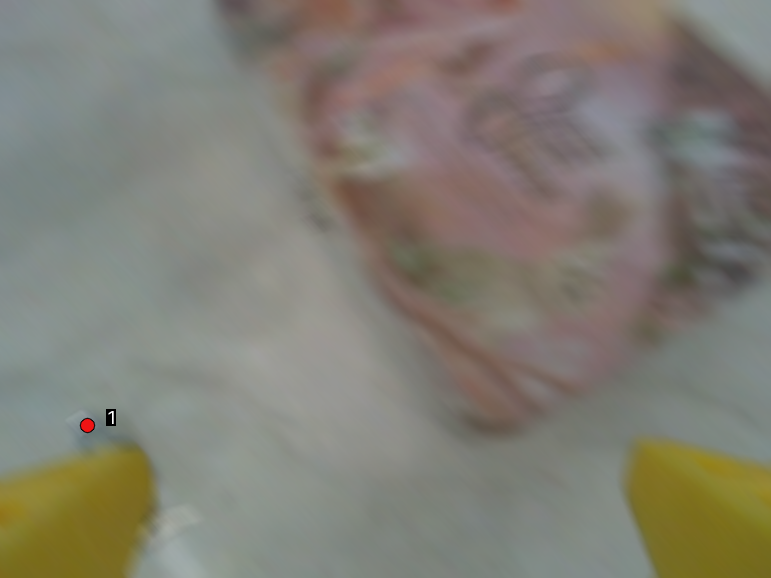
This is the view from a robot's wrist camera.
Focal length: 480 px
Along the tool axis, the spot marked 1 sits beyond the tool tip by 13cm.
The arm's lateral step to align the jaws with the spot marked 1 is 16cm left.
